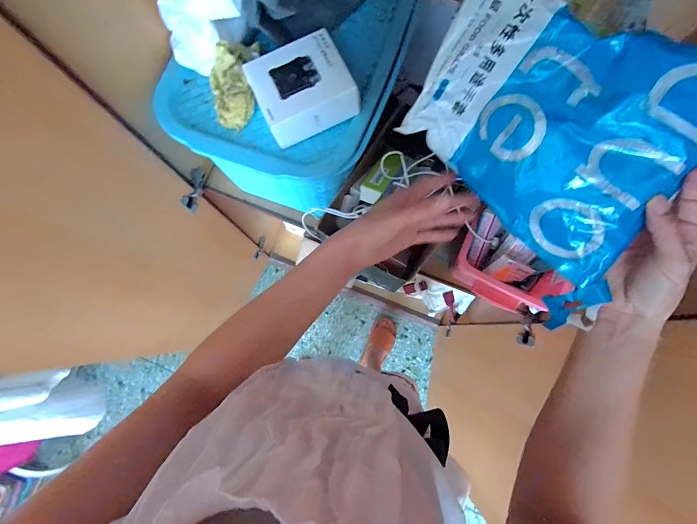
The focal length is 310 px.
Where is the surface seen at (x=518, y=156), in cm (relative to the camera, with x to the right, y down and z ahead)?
(15.8, -9.8, 29.2)

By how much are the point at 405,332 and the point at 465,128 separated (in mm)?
1109

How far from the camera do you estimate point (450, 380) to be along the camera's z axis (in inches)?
45.99

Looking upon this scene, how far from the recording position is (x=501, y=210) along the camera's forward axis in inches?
12.57

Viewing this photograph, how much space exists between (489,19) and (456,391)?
3.727 ft

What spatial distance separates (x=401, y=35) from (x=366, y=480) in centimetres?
60.8

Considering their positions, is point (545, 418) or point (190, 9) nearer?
point (545, 418)

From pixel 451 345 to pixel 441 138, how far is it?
1025 millimetres

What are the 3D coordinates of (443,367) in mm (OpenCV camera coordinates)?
(365, 404, 1195)

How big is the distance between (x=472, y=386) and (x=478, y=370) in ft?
0.208

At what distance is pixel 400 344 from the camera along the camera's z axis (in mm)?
1334

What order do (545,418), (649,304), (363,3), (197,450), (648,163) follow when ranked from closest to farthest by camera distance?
1. (197,450)
2. (648,163)
3. (649,304)
4. (545,418)
5. (363,3)

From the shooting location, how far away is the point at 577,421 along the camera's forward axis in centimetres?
29.7

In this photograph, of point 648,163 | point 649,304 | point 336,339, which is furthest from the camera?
point 336,339

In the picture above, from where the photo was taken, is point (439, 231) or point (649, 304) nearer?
point (649, 304)

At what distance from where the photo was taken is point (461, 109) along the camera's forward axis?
0.318 m

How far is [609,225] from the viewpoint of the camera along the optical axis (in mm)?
269

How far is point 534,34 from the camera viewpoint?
0.258 metres

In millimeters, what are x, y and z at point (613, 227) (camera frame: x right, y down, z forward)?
(227, -30, 268)

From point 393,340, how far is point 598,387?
105.7 centimetres

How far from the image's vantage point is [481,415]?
3.386 ft

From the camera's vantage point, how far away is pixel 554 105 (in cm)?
26.7

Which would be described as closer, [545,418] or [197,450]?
[197,450]
